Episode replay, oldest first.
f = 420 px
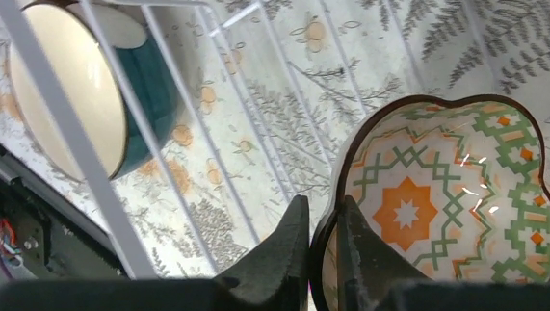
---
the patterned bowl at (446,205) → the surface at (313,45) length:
11.9 cm
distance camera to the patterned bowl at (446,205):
15.5 cm
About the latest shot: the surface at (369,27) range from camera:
20.8 cm
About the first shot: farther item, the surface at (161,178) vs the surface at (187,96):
the surface at (161,178)
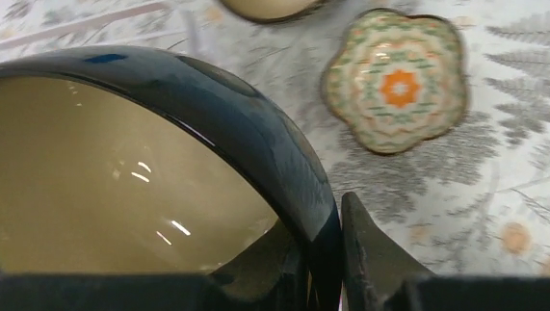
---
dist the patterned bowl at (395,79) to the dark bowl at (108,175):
21.4 cm
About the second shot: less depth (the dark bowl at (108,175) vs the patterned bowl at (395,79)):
the dark bowl
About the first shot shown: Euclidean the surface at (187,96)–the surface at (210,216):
10.0 cm
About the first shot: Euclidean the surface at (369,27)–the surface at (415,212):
10.2 cm
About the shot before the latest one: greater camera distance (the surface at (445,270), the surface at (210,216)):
the surface at (210,216)
